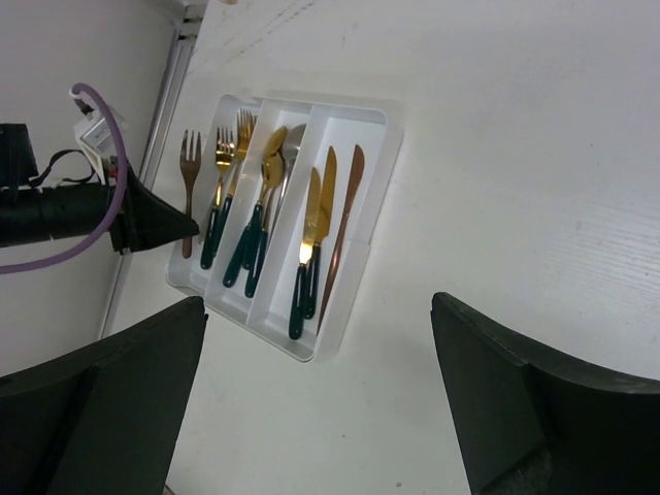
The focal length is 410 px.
Looking at the surface at (175, 308) and the surface at (450, 446), what sits nearer the lens is the surface at (175, 308).
distance from the surface at (65, 235) to the surface at (175, 308) is roughly 38 cm
The depth of the surface at (107, 388) is 8 cm.
The depth of the surface at (65, 235) is 43 cm.
Between the surface at (631, 236) and the surface at (31, 251), the one closer to the camera is the surface at (631, 236).
